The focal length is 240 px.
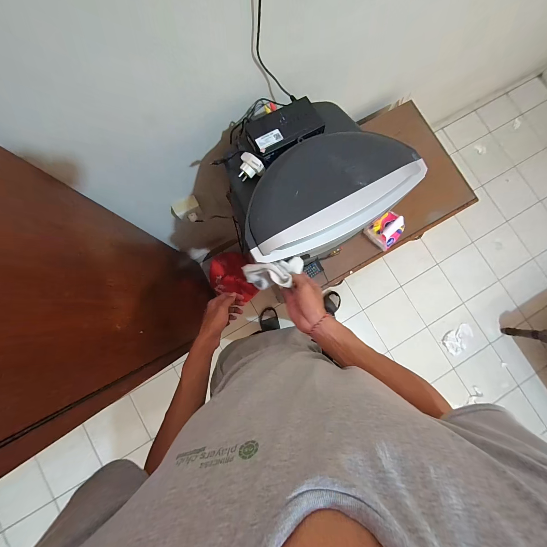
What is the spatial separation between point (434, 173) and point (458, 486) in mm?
1027

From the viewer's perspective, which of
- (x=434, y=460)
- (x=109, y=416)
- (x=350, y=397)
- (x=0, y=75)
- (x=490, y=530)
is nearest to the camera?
(x=490, y=530)

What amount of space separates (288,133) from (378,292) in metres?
1.28

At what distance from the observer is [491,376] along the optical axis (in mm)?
1462

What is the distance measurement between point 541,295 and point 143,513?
221.8 cm

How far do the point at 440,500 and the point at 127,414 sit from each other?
1620mm

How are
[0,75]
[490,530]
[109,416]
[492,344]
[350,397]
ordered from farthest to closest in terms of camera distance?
[492,344]
[109,416]
[0,75]
[350,397]
[490,530]

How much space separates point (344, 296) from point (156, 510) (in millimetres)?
1420

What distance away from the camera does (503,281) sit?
1.58 meters

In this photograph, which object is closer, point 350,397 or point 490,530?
point 490,530

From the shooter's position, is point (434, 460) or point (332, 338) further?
point (332, 338)

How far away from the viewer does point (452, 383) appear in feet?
4.83

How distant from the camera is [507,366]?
4.843 feet

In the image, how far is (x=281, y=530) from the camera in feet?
0.50

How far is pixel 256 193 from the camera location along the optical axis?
51.5 centimetres

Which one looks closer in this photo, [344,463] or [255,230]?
[344,463]

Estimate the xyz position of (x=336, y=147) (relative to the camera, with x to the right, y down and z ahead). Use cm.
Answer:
(13.5, -27.2, 51.5)

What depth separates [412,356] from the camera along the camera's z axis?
1495 millimetres

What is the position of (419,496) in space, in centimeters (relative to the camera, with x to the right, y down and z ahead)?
(10.1, 15.3, 16.4)

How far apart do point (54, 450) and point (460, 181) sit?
242.7cm

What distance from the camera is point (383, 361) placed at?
16.91 inches

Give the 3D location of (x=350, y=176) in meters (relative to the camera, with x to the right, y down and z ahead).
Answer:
(0.170, -0.212, 0.525)

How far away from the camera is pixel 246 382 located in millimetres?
351
